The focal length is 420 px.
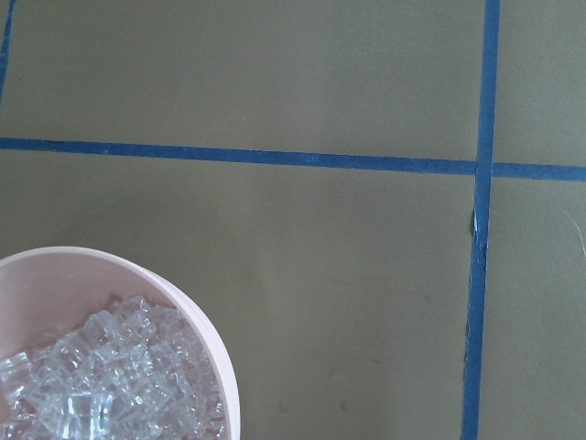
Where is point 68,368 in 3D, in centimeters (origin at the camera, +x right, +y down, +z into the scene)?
(-14.8, 9.8, 27.6)

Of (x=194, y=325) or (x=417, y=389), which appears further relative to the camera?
(x=417, y=389)

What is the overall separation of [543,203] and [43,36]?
0.423 m

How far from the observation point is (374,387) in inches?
11.48

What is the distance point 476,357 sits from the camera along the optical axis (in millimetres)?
284

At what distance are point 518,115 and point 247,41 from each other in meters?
0.210

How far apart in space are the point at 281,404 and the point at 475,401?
131mm

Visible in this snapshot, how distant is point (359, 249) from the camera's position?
0.304m

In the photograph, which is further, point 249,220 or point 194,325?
point 249,220

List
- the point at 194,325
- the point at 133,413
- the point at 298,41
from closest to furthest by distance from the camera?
1. the point at 194,325
2. the point at 133,413
3. the point at 298,41

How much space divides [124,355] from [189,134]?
16.9 centimetres

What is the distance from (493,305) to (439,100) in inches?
5.85

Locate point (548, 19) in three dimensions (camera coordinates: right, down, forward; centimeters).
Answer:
(18.2, -14.2, 30.1)

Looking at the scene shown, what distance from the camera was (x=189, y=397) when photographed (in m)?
0.272

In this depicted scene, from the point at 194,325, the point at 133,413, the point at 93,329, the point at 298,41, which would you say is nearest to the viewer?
the point at 194,325

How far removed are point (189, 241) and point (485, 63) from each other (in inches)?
10.00

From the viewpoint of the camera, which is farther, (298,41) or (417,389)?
(298,41)

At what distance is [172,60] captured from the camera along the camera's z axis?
1.130ft

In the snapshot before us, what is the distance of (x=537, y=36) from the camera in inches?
11.86

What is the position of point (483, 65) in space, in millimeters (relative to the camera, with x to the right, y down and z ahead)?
(137, -110, 305)

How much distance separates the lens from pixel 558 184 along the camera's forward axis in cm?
28.8

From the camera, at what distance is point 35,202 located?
1.148 feet

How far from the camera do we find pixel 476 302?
0.944 feet
